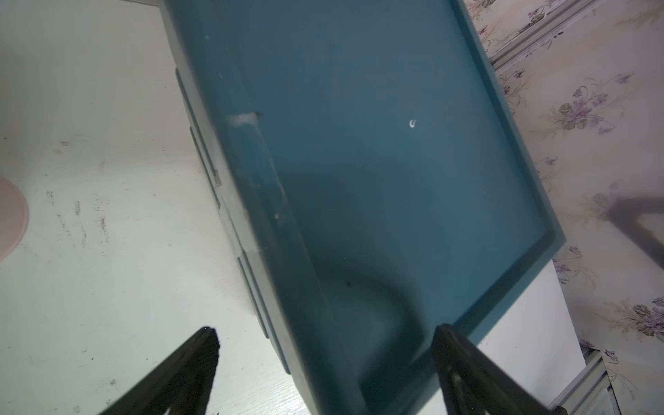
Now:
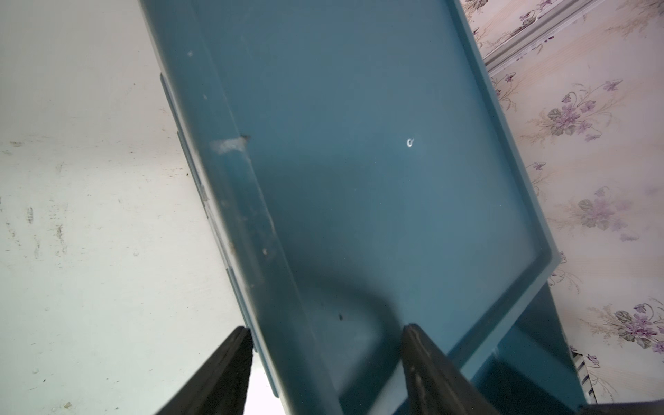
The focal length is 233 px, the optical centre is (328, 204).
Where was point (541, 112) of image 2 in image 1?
[551, 107]
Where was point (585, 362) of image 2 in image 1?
[603, 358]
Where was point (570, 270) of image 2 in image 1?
[585, 265]
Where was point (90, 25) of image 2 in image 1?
[126, 34]
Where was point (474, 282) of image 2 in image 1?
[496, 255]
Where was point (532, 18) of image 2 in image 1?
[541, 14]
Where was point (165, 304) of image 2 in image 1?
[196, 291]
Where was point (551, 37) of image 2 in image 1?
[560, 33]
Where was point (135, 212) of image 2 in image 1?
[168, 206]
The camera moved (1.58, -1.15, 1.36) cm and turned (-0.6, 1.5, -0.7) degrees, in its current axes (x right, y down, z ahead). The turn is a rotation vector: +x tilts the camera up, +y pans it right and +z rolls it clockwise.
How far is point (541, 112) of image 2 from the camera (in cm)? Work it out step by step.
Match in image 1: (551, 107)
Lens distortion: small
Without the rotation = (551, 107) rotated by (0.6, -1.5, 0.7) degrees = (542, 109)
Parallax in y = 109 - 112 = -3 px, too small to triangulate
Depth by eye ≈ 58.6 cm
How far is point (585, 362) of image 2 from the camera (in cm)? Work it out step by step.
Match in image 1: (603, 358)
Lens distortion: small, but non-square pixels can throw off triangulation
Depth by eye ≈ 57.5 cm
